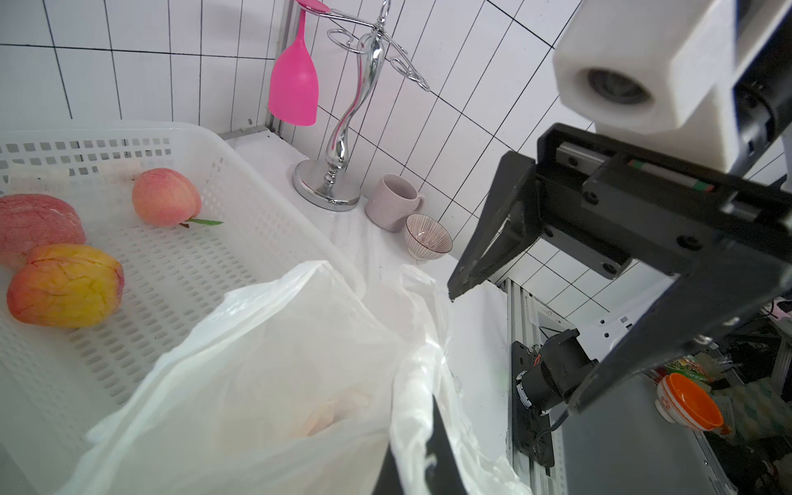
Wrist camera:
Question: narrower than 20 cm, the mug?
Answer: yes

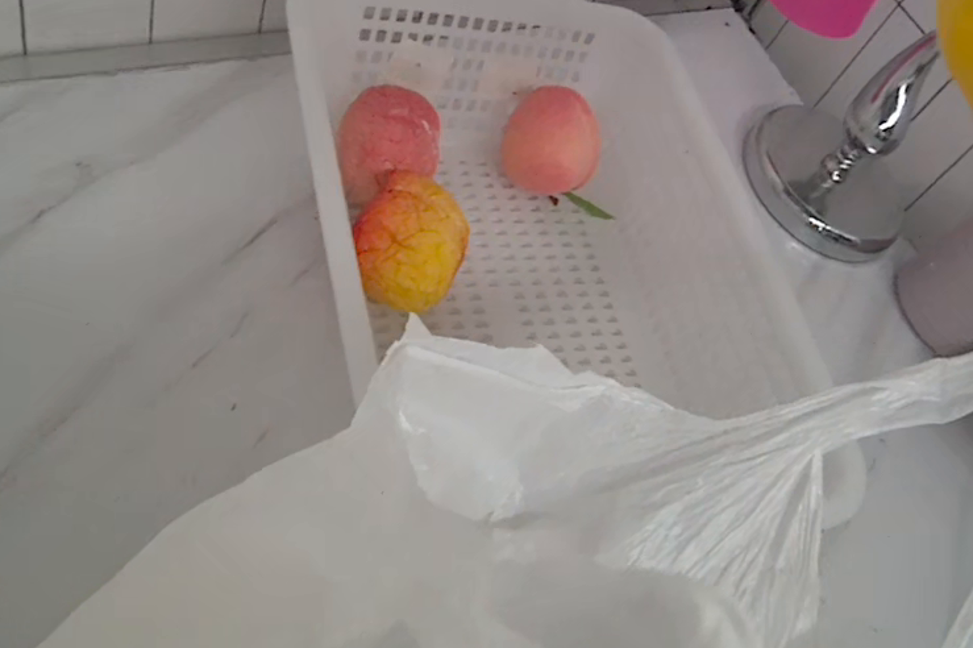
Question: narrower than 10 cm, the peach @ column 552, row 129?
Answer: yes

